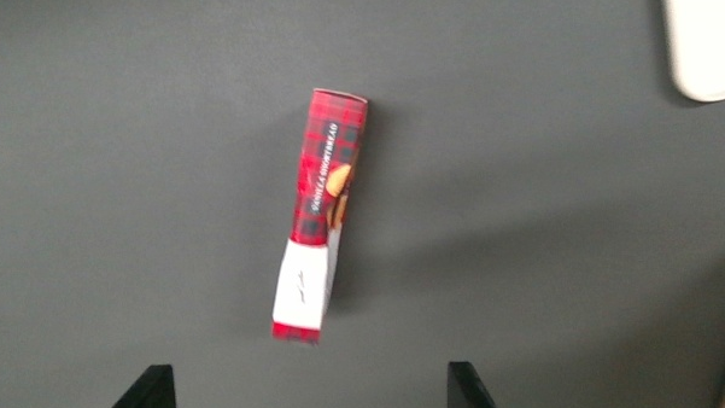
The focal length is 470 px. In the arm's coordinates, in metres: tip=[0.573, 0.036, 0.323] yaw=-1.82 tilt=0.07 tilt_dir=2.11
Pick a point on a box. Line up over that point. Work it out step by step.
Box: pixel (321, 216)
Where the gripper would land: (341, 211)
Gap right in the picture ≈ -0.013 m
Gap up in the picture ≈ 0.008 m
Picture right, in the arm's axes = (cos(yaw), sin(yaw)) = (cos(-1.82), sin(-1.82)) = (-0.247, -0.969)
Picture up, in the arm's axes = (-sin(yaw), cos(yaw)) = (0.969, -0.247)
Move = gap right × picture right + gap up × picture up = -0.013 × (-0.247, -0.969) + 0.008 × (0.969, -0.247) = (0.011, 0.011) m
New position = tip + move = (0.573, 0.036) + (0.011, 0.011) = (0.584, 0.047) m
Length of the move = √(0.011² + 0.011²) = 0.016 m
Lined up already (within 0.02 m)? 0.016 < 0.02, so yes
